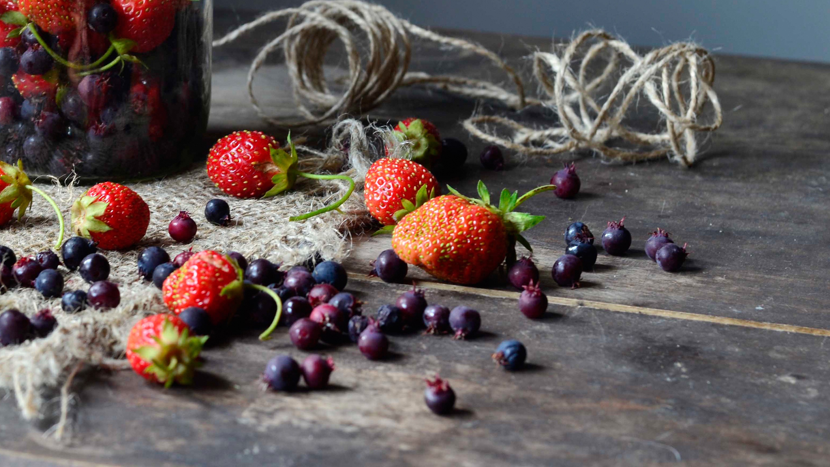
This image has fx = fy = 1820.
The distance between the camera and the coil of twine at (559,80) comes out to 75.2 centimeters.
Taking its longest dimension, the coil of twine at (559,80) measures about 22.3 centimeters.
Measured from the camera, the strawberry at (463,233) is 60.6 centimeters away.
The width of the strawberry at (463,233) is 3.3 centimeters.
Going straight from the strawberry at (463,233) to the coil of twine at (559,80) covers 16.6 centimeters.
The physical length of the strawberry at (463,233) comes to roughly 5.0 centimeters.
